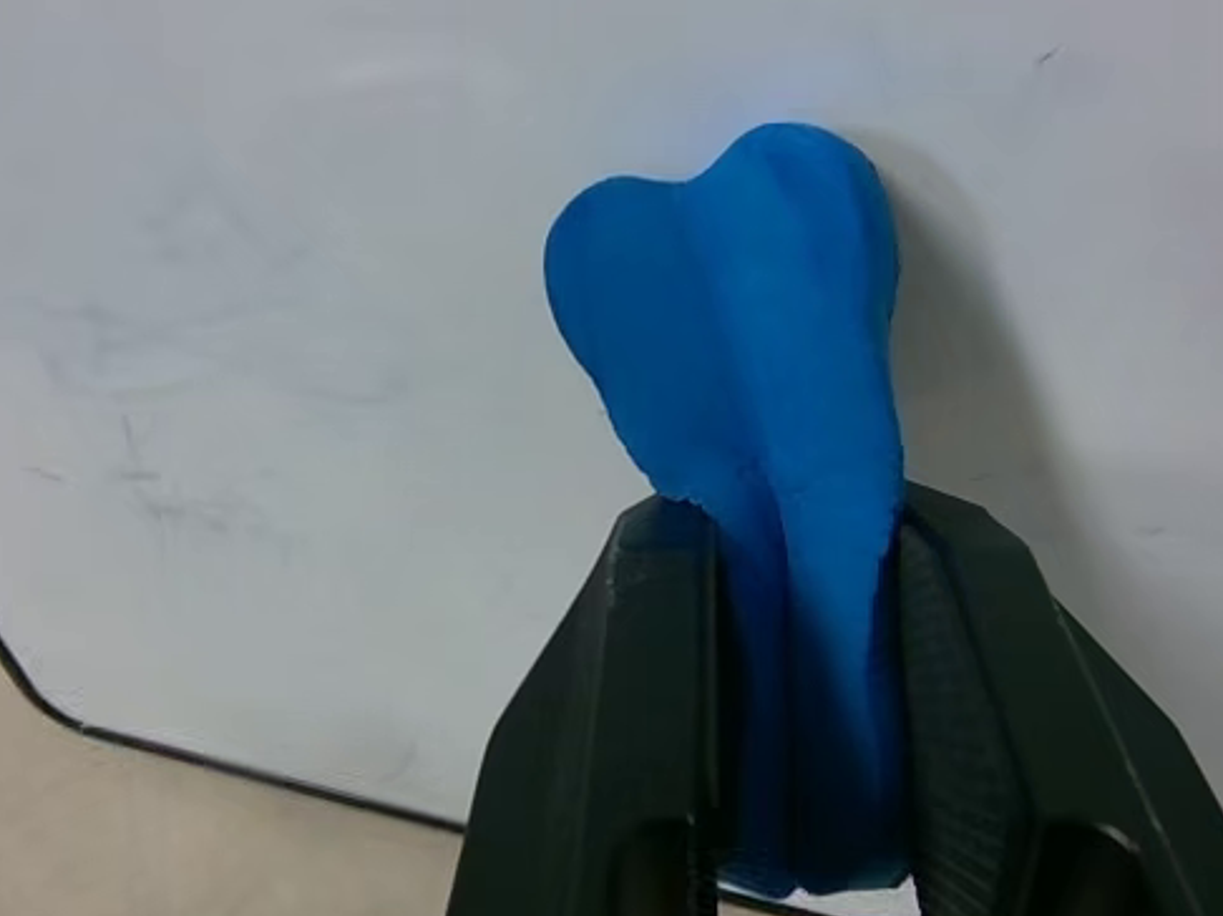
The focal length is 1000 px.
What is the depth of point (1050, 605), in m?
0.071
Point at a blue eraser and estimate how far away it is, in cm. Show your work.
Pixel: (723, 298)
Edge pixels: (696, 179), (907, 867)
Apparent span = √((907 − 696)² + (867 − 179)²) = 720 px
Actual span ≈ 6.4 cm
Distance = focal length × actual span / apparent span = 1000 × 6.4 / 720 = 8.9 cm
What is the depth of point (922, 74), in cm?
9.3
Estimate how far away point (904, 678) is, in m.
0.079
